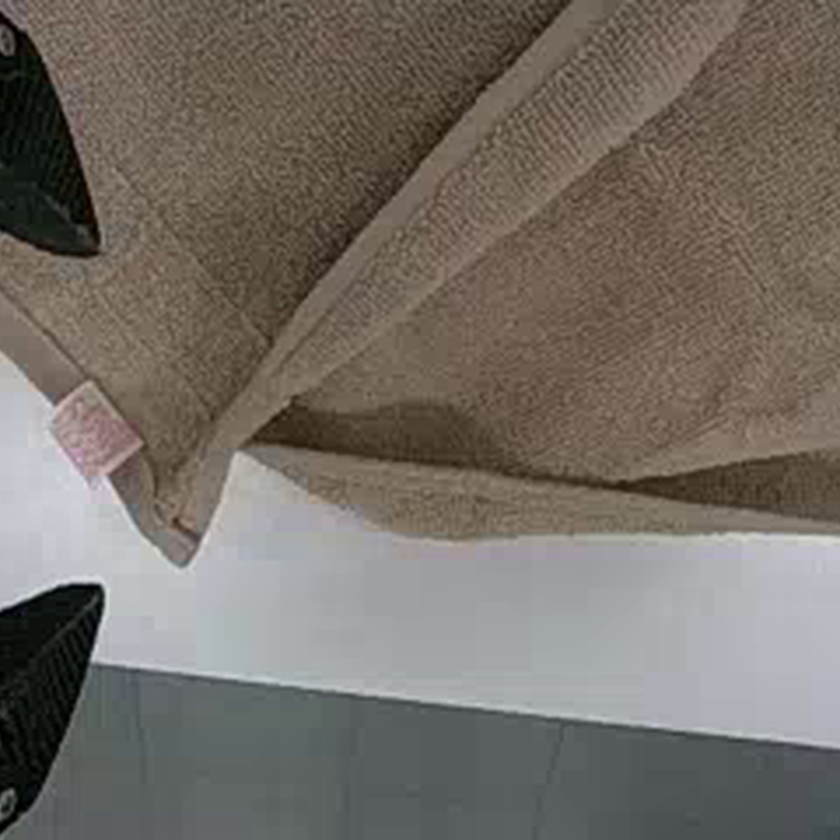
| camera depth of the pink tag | 241 mm |
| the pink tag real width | 20 mm |
